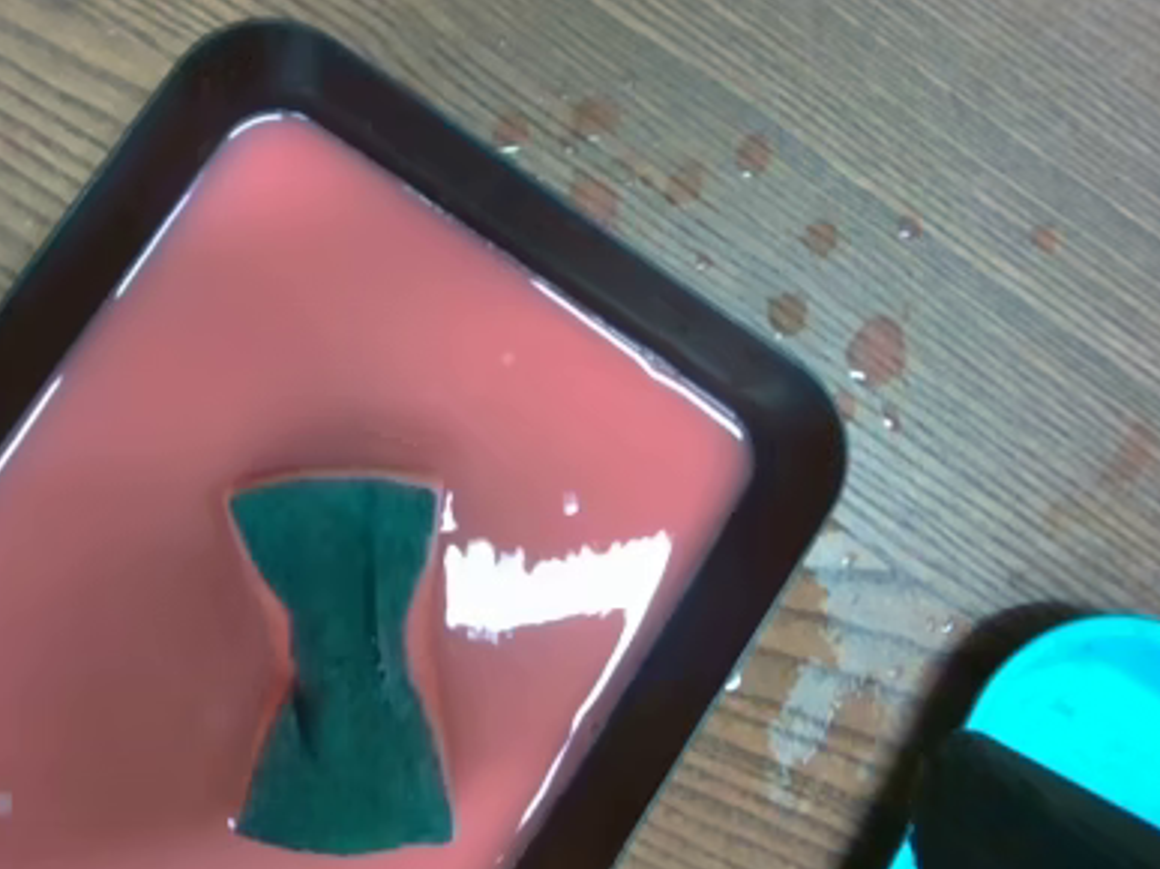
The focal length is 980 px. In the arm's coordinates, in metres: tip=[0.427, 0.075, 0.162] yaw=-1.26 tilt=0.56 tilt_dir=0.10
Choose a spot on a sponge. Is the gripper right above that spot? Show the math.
Sponge: at (346, 660)
Spot straight below the gripper: (367, 628)
Error right in the image ≈ -0.005 m
Error up in the image ≈ -0.008 m
Image right, in the arm's axes = (cos(yaw), sin(yaw)) = (cos(-1.26), sin(-1.26)) = (0.306, -0.952)
Image up, in the arm's axes = (-sin(yaw), cos(yaw)) = (0.952, 0.306)
Move = error right · image right + error up · image up = -0.005 · (0.306, -0.952) + (-0.008) · (0.952, 0.306) = (-0.009, 0.002) m
Goal = tip + move = (0.427, 0.075) + (-0.009, 0.002) = (0.418, 0.077) m
Length of the move = √((-0.009)² + 0.002²) = 0.009 m
Lined up (within 0.02 m)? 0.009 < 0.02, so yes
